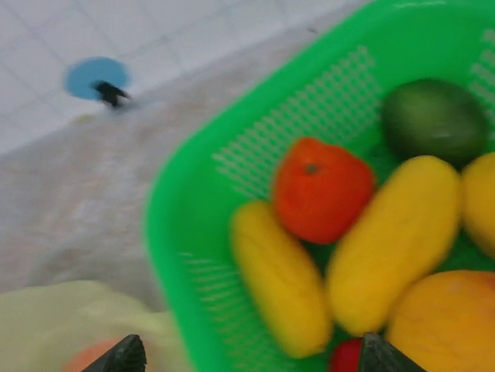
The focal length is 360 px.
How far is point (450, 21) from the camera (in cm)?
22.2
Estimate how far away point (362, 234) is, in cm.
22.5
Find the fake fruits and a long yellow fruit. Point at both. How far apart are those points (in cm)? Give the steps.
Fake fruits: at (394, 245), depth ≈ 21.4 cm
Long yellow fruit: at (281, 277), depth ≈ 23.8 cm
Difference across the image ≈ 6.8 cm
Depth difference = 23.8 - 21.4 = 2.4 cm
Distance = √(difference across the image² + depth difference²) = √(6.8² + 2.4²) = 7.2 cm
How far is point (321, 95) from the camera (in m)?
0.257
